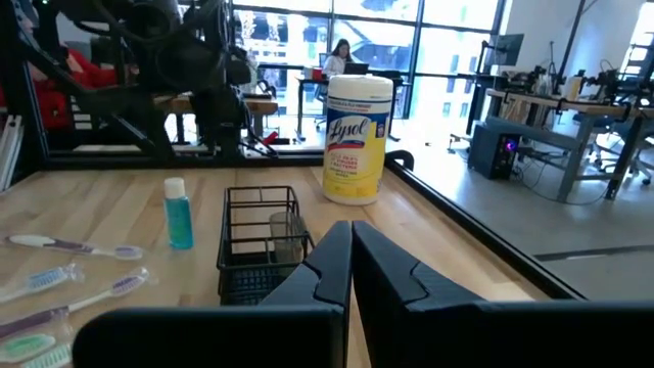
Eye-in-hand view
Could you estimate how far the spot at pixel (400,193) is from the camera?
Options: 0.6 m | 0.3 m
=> 0.6 m
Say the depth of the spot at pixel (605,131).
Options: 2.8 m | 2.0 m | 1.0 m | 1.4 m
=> 2.8 m
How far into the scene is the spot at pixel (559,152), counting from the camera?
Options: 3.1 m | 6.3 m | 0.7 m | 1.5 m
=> 3.1 m
